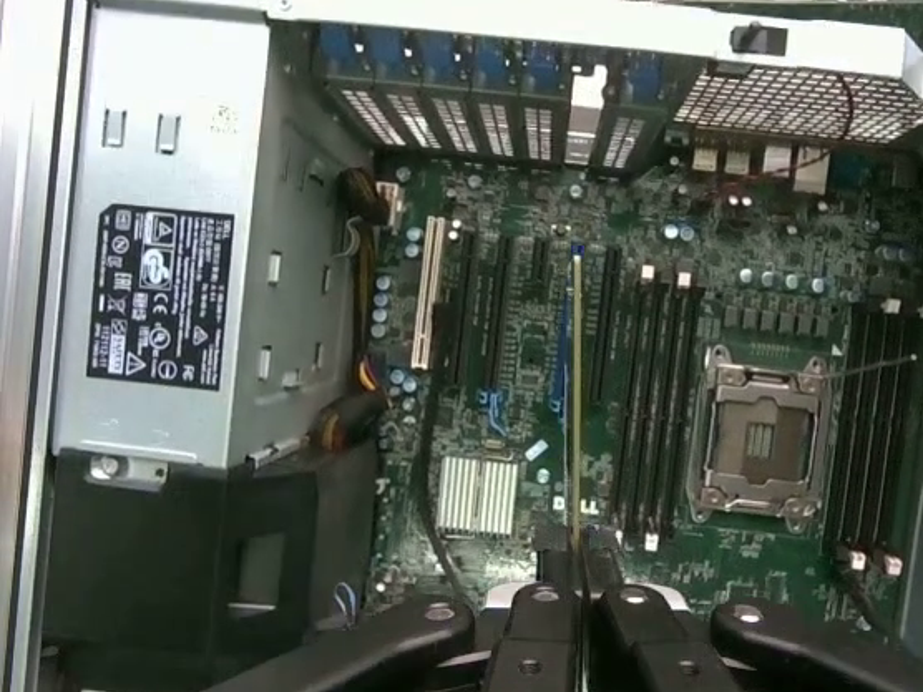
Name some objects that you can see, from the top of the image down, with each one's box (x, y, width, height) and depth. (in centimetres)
1. metal CPU socket: [687, 345, 143, 188], 37.4 cm
2. silver heatsink: [437, 456, 84, 80], 37.5 cm

